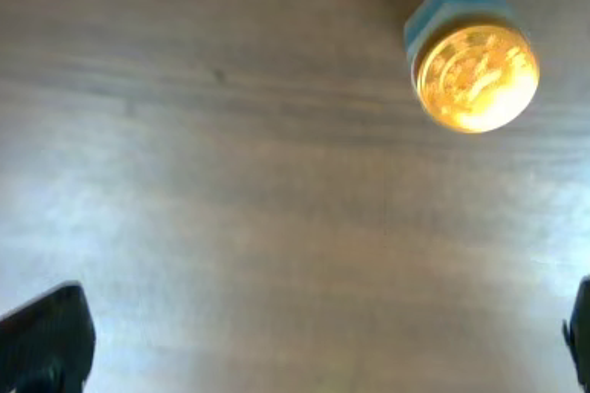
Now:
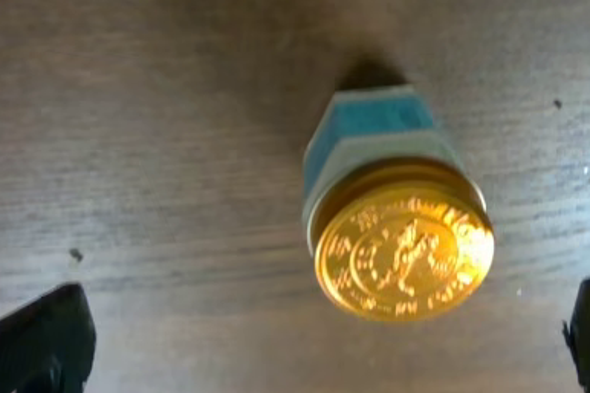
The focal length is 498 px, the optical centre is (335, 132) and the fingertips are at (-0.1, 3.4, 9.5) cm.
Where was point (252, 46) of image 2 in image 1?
out of view
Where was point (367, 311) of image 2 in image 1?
[442, 116]
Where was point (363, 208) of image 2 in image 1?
[459, 36]
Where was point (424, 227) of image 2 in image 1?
[495, 57]
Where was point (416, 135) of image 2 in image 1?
[497, 7]
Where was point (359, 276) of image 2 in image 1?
[444, 88]
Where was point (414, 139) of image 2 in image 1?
[496, 9]
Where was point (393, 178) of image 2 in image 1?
[481, 21]
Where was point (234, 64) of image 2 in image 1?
out of view
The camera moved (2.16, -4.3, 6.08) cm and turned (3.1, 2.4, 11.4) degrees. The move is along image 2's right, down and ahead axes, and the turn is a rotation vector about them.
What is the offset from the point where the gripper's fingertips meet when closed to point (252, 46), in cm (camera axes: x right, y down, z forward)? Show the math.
Match in image 1: out of view, so can't triangulate
Estimated depth ~ 13.6 cm
Right of the camera = (x - centre x) * depth / focal length = (252 - 335) * 13.6 / 498 = -2.3 cm
Down from the camera = (y - centre y) * depth / focal length = (46 - 132) * 13.6 / 498 = -2.3 cm
From the fingertips = (right, down, depth) - fingertips = (-2.3, -2.3, 13.6) - (-0.1, 3.4, 9.5) = (-2.2, -5.7, 4.1) cm
Would closing now pinch that exact spot? no
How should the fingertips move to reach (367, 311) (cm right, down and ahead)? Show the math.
Match in image 1: (442, 116)
Lens distortion: small
With the camera's turn undone = (442, 116) rotated by (-3.1, -2.4, -11.4) degrees = (418, 124)
Shift in y = 124 - 311 = -187 px
Pixels from centre = 124 - 132 = -8 px
Depth = (focal length * move down - pixels from centre * move ahead) / shift = (498 * (-4.3) - (-8) * 6.08) / (-187) = (-2141.4 - (-48.64)) / (-187) = -2092.76 / (-187) = 11.2 cm
Right of the camera = (x - centre x) * depth / focal length = (367 - 335) * 11.2 / 498 = 0.7 cm
Down from the camera = (y - centre y) * depth / focal length = (311 - 132) * 11.2 / 498 = 4.0 cm
From the fingertips = (right, down, depth) - fingertips = (0.7, 4.0, 11.2) - (-0.1, 3.4, 9.5) = (0.8, 0.6, 1.7) cm
Would closing now pinch that exact spot? maybe
